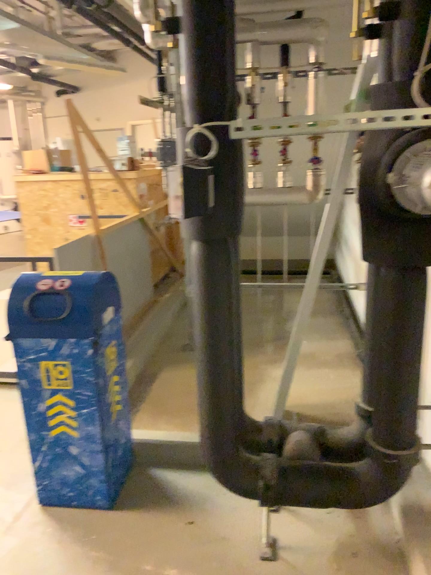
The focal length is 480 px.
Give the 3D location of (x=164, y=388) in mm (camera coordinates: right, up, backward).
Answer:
(-346, -733, -3266)

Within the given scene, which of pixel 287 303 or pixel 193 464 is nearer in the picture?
pixel 193 464

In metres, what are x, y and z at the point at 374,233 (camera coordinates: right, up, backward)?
(0.50, 0.15, -1.50)

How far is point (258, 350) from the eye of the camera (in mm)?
3729

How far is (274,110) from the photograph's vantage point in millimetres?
3953

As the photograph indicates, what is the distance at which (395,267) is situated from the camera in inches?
58.5

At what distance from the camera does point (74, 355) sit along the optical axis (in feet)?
6.64

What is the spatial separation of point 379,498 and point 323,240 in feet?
3.91

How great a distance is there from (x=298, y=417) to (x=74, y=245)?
2.05 meters

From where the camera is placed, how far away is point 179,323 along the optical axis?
443 cm

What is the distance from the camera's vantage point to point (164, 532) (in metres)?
2.05

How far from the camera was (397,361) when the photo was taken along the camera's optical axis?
1.63m

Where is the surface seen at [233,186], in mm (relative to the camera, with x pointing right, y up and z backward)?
(60, 301, -1523)

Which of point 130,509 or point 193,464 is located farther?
point 193,464

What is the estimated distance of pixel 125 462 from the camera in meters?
2.40

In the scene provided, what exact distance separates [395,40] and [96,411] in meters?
1.79

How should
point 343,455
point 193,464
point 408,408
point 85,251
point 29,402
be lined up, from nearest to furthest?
point 408,408
point 343,455
point 29,402
point 193,464
point 85,251

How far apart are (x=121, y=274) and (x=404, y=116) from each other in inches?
131

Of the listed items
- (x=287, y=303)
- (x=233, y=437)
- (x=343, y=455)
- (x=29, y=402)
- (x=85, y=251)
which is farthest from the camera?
(x=287, y=303)

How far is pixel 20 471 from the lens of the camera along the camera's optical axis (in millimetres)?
2477

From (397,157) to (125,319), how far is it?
3.38 metres

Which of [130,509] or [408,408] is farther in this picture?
[130,509]

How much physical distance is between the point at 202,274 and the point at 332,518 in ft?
4.24
